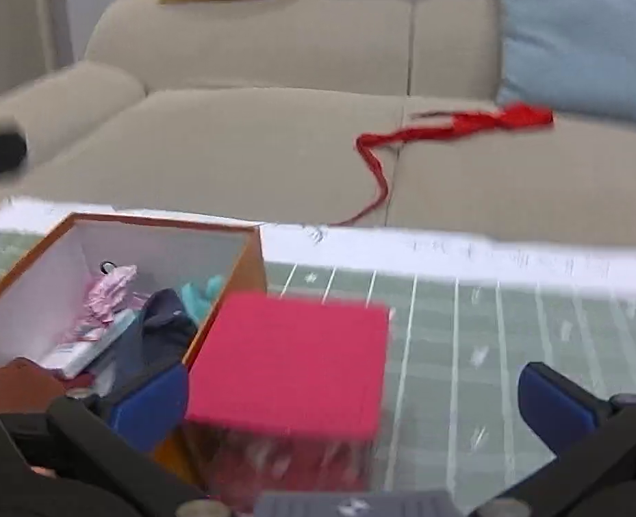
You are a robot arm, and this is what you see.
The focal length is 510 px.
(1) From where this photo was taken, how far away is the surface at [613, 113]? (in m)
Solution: approximately 0.969 metres
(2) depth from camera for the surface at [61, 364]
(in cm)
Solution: approximately 41.5 centimetres
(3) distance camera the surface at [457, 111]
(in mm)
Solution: approximately 975 millimetres
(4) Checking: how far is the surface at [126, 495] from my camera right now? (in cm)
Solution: approximately 6.8 centimetres
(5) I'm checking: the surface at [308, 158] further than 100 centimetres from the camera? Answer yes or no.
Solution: no
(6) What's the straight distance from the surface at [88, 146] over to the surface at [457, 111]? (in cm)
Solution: approximately 76.6 centimetres
